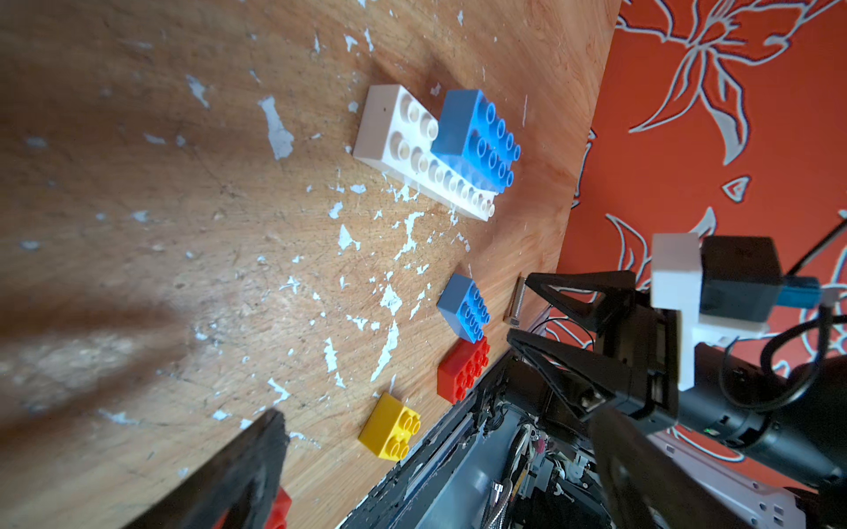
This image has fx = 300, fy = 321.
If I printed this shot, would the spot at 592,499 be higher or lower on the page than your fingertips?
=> Lower.
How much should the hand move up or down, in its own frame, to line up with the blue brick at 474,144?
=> Up 6.8 centimeters.
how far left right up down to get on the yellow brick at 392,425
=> Left 2.3 centimeters; down 8.9 centimeters.
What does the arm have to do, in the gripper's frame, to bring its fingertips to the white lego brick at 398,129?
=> Left 1.3 centimeters; up 7.6 centimeters; forward 7.7 centimeters.
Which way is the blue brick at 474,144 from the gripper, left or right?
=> Right.
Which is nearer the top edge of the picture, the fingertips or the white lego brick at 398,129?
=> The white lego brick at 398,129.
